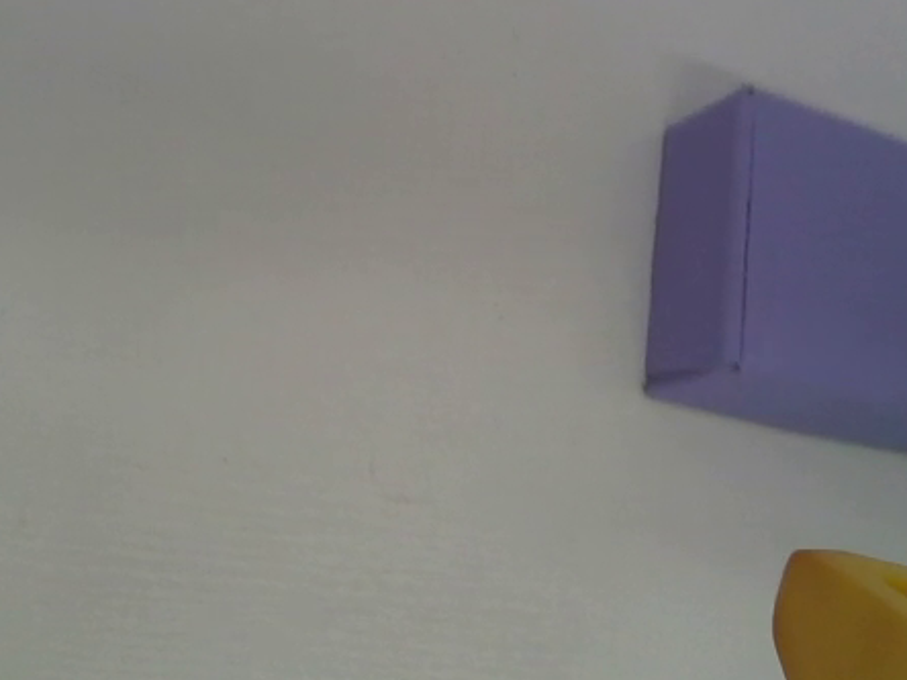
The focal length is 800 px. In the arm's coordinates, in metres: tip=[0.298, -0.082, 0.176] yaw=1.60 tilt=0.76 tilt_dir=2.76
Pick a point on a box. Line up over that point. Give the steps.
Box: at (773, 305)
Going straight down, the gripper lands at: (174, 531)
Gap right in the image ≈ 0.176 m
Gap up in the image ≈ 0.068 m
Image right, in the arm's axes = (cos(yaw), sin(yaw)) = (cos(1.60), sin(1.60)) = (-0.029, 1.000)
Image up, in the arm's axes = (-sin(yaw), cos(yaw)) = (-1.000, -0.029)
Move = gap right × image right + gap up × image up = 0.176 × (-0.029, 1.000) + 0.068 × (-1.000, -0.029) = (-0.073, 0.174) m
Goal = tip + move = (0.298, -0.082) + (-0.073, 0.174) = (0.225, 0.092) m
Length of the move = √((-0.073)² + 0.174²) = 0.189 m
Already lined up (within 0.02 m)? 0.189 ≥ 0.02, so no
